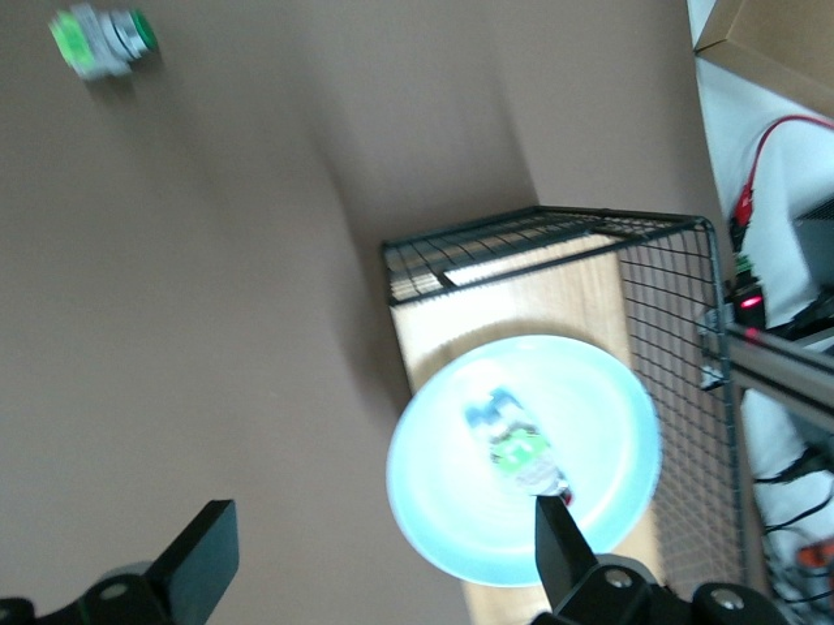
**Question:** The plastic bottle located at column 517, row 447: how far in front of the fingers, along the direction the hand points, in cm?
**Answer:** 15.1 cm.

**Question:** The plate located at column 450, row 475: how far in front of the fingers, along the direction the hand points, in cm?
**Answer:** 17.4 cm.

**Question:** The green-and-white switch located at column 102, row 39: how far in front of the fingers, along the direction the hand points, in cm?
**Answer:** 24.7 cm.

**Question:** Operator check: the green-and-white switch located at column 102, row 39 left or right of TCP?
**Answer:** Left.

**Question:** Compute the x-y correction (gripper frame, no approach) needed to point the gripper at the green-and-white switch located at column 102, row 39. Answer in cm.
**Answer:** 23.7 cm to the left, then 25.7 cm up.

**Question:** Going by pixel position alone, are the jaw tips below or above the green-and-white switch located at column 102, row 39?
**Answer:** Below.

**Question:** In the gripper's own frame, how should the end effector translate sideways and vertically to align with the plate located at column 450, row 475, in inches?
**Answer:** 1.2 in to the right, then 2.4 in down.

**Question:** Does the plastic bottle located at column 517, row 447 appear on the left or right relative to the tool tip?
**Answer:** Right.

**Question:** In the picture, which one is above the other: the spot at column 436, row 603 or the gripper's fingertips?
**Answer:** The gripper's fingertips.

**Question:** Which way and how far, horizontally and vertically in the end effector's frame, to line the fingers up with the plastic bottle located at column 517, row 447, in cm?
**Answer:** 7.1 cm to the right, then 3.2 cm down.

